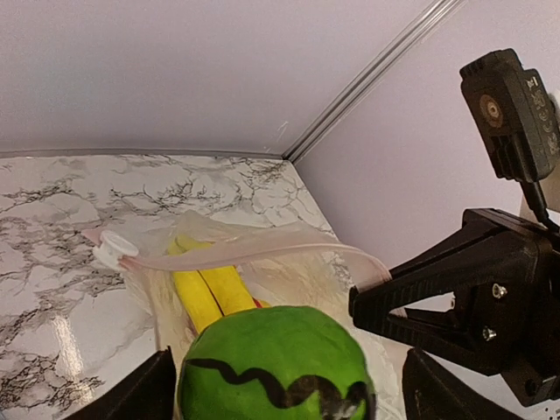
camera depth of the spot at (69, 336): 0.242 m
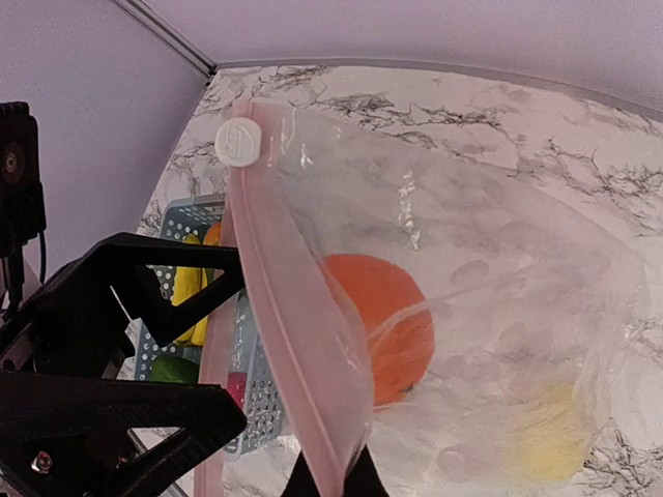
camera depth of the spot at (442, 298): 0.347 m
